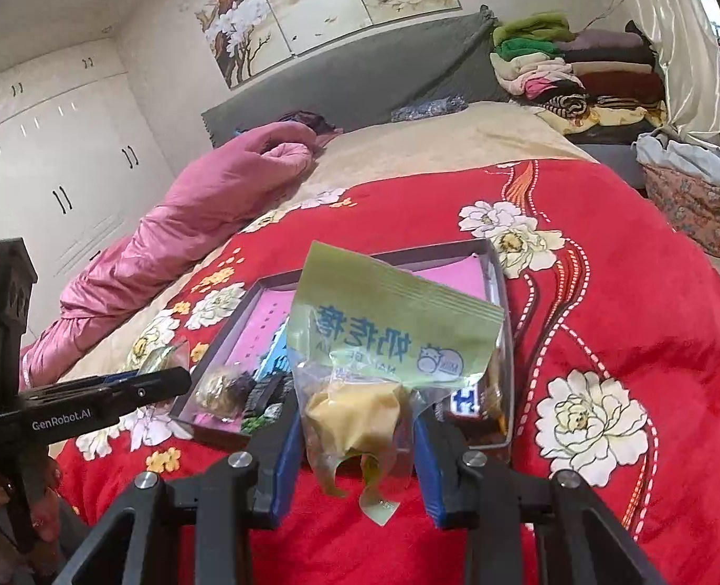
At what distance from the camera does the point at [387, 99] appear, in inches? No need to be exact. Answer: 69 inches
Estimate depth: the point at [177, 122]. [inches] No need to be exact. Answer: 89 inches
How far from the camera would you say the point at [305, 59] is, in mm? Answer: 1848 millimeters
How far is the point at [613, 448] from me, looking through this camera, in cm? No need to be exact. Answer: 14 centimeters
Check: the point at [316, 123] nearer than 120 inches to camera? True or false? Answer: true
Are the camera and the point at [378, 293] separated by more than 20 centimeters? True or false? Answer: false
